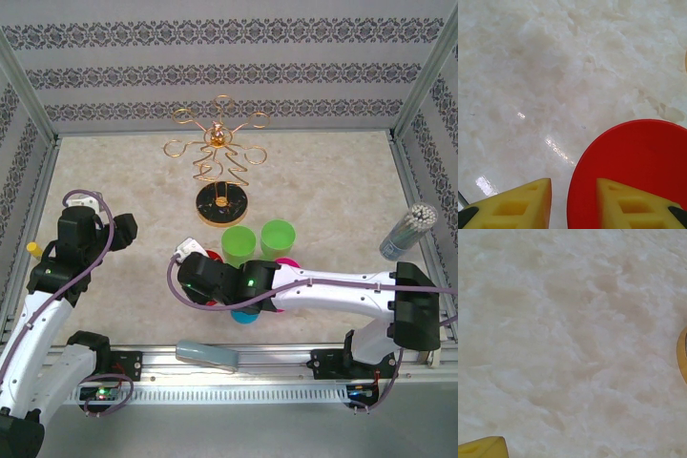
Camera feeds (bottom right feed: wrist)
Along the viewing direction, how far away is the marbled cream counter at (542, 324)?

34.8 cm

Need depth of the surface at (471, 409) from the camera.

28.3 cm

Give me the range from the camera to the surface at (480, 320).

33.1 cm

